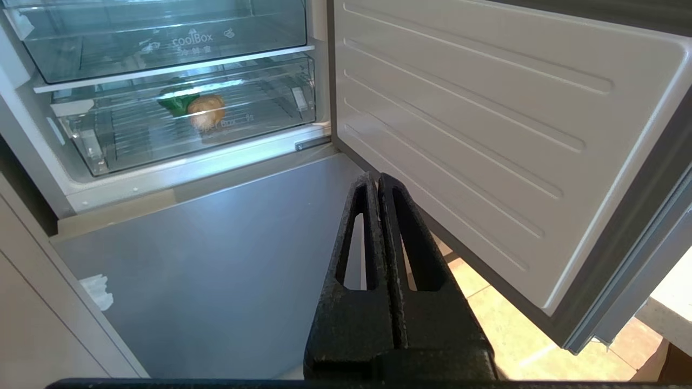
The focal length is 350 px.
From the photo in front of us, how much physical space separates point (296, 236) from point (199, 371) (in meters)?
0.47

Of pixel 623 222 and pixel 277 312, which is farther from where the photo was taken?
pixel 277 312

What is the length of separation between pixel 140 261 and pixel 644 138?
2.555ft

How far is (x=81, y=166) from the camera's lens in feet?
2.03

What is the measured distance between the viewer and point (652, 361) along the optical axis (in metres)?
0.85

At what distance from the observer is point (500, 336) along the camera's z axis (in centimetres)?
128.1

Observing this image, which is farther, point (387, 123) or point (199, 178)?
point (199, 178)

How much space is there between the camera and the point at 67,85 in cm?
55.7

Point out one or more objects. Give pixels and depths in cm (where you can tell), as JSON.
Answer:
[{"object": "clear fridge drawer", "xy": [134, 141]}, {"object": "green bell pepper", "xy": [174, 101], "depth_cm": 65.5}, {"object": "fridge door", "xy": [476, 123], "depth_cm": 41.5}, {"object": "tan-brown bun", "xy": [206, 106], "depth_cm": 68.9}]

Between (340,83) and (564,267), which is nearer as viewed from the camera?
(564,267)

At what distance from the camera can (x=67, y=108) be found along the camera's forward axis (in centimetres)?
56.2

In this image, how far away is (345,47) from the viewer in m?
0.61

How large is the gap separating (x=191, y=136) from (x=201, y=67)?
0.14m

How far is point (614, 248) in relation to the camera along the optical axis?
0.32m

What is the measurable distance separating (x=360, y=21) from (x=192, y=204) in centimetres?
44.9

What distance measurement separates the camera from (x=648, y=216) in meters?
0.29

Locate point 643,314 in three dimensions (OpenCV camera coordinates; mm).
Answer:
(366, 148, 429)

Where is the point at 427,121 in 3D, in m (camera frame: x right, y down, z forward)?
(0.112, -0.101, 0.489)
